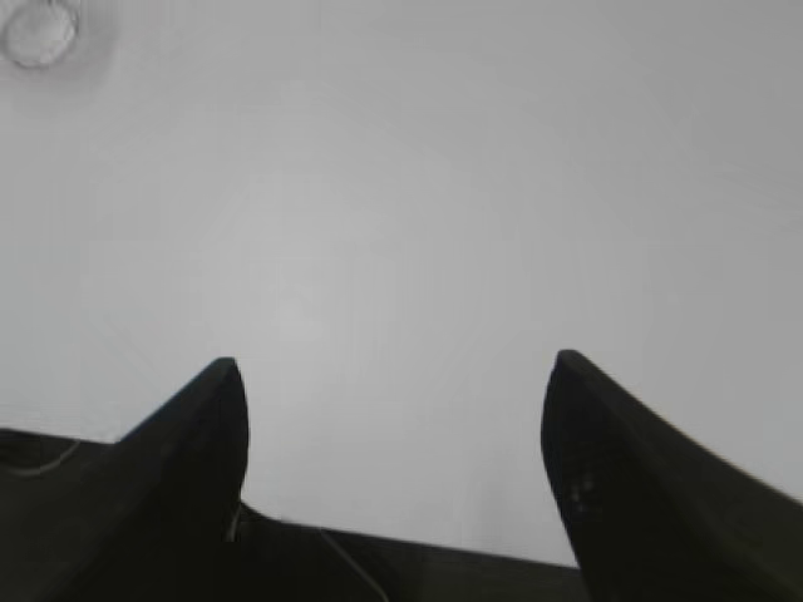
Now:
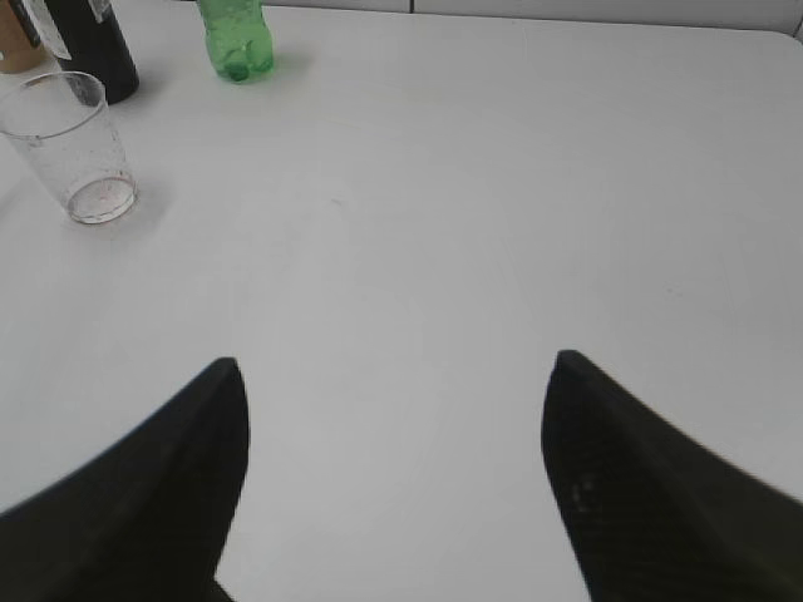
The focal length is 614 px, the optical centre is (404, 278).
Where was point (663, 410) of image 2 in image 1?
[673, 279]
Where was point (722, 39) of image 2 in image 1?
out of view
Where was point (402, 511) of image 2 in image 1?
[394, 389]
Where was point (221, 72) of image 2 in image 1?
out of view
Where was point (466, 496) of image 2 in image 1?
[458, 373]
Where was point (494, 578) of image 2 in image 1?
[484, 453]
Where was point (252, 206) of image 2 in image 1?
[206, 19]
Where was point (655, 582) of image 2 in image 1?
on the gripper
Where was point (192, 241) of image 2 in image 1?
[140, 72]
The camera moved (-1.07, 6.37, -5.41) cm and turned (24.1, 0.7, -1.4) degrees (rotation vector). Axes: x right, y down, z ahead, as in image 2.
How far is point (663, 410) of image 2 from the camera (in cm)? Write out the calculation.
In image 1: (673, 279)
Lens distortion: small
Without the rotation = (673, 279) rotated by (-24.1, -0.7, 1.4) degrees = (686, 561)
Disparity in y = 561 − 410 = 151 px
Pixels from centre = 561 − 278 = 283 px
Depth = (focal length × move down − pixels from centre × move ahead) ÷ disparity = (614 × 6.37 − 283 × (-5.41)) ÷ 151 = (3911.18 − (-1531.03)) ÷ 151 = 5442.21 ÷ 151 = 36.0 cm
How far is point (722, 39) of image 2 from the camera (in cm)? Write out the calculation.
In image 1: out of view, so can't triangulate
Depth by eye ≈ 59.8 cm
